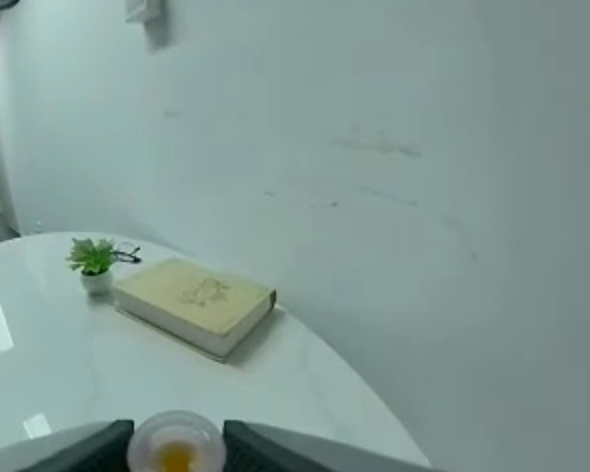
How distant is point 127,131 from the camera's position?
711mm

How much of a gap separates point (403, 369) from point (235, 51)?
56.4cm

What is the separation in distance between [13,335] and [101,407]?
0.721 feet

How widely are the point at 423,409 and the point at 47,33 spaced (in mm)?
1729

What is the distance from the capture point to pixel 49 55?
36.31 inches

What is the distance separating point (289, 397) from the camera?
33.0 centimetres

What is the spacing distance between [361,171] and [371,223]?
70mm

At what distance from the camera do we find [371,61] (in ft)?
1.263

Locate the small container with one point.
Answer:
(175, 461)

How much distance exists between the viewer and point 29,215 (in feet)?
5.621

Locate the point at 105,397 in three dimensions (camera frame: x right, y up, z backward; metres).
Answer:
(-0.202, -0.184, -0.262)

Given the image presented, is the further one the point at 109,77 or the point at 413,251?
the point at 109,77

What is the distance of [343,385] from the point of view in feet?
1.187

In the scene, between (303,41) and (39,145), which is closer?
(303,41)

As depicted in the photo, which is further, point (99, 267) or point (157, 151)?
point (157, 151)

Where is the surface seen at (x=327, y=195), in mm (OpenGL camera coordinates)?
(47, 59, -462)

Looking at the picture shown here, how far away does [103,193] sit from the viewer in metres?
0.874

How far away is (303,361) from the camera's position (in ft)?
1.283
